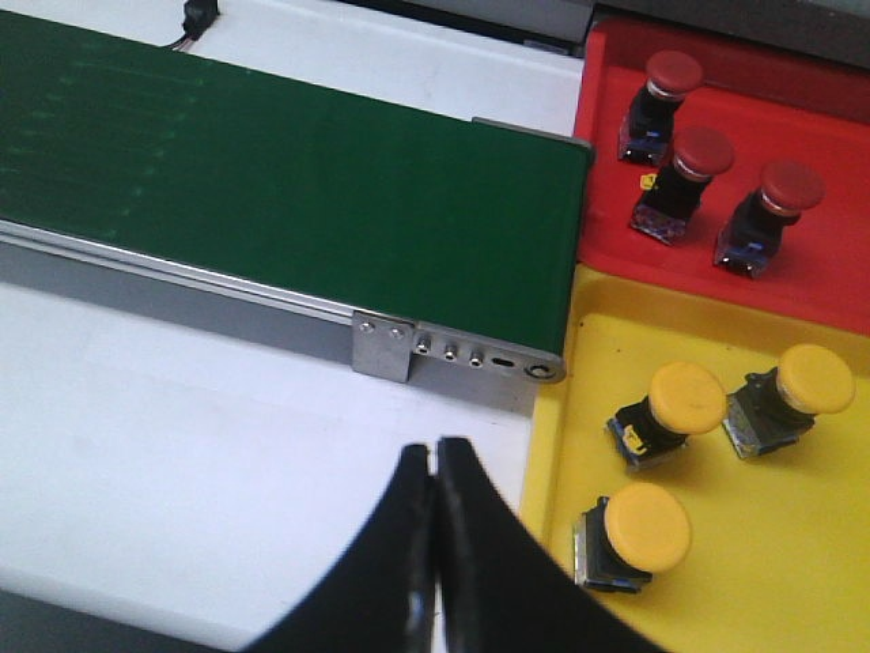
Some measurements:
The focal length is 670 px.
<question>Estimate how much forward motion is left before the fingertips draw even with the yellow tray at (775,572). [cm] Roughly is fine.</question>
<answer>Approx. 19 centimeters</answer>
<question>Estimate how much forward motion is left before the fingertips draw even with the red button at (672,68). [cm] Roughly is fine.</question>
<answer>Approx. 38 centimeters</answer>
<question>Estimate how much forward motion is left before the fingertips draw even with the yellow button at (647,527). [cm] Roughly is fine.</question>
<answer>Approx. 14 centimeters</answer>
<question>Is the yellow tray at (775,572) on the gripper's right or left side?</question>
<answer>Right</answer>
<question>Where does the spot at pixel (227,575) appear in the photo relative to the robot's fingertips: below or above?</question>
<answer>Below</answer>
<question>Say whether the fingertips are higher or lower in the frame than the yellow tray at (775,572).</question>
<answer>Higher</answer>
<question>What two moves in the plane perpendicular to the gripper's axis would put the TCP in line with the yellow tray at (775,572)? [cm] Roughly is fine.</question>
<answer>Right by 18 centimeters, down by 19 centimeters</answer>
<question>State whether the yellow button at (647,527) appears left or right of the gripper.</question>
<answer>Right</answer>
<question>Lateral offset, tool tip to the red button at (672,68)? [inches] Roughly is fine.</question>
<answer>Right by 6 inches</answer>
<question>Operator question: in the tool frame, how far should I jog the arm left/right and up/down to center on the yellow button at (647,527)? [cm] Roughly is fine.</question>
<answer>Right by 9 centimeters, down by 12 centimeters</answer>
